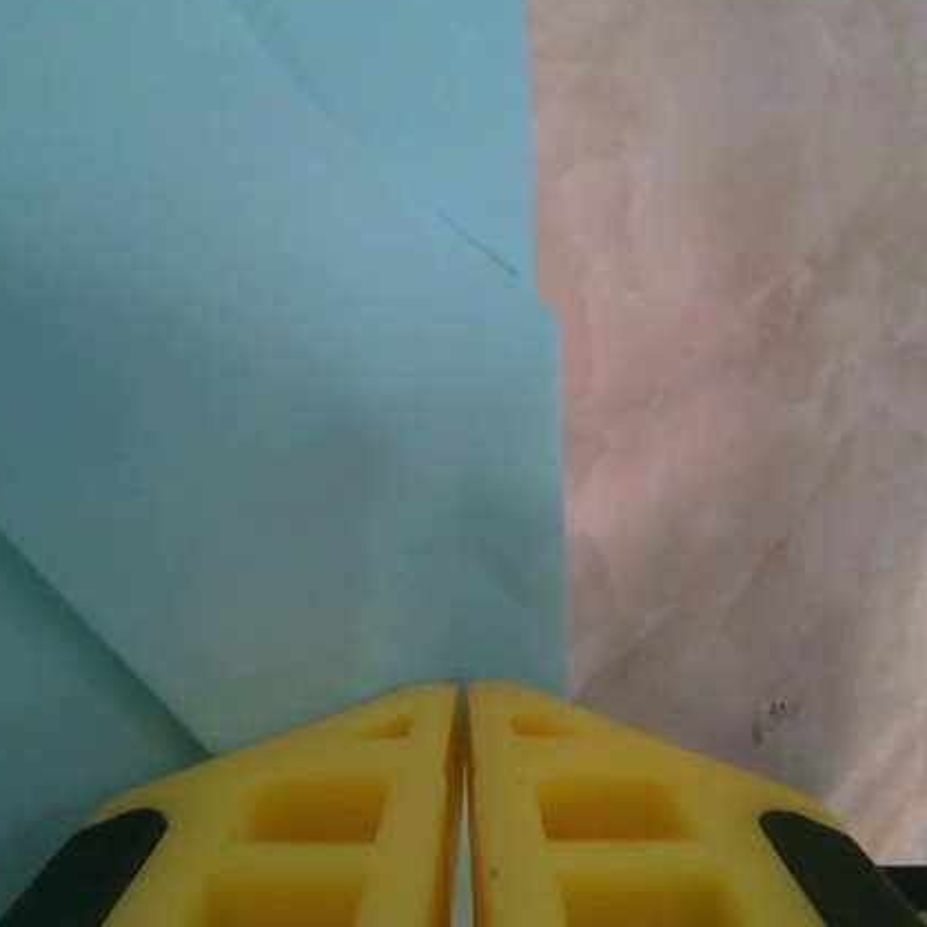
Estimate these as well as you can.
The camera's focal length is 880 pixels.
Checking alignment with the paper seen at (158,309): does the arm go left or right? left
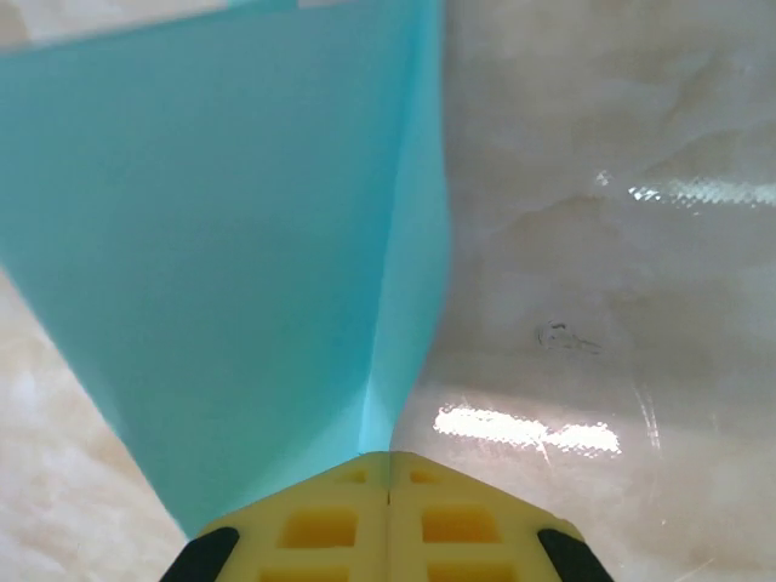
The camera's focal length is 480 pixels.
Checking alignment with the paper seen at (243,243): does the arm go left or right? left
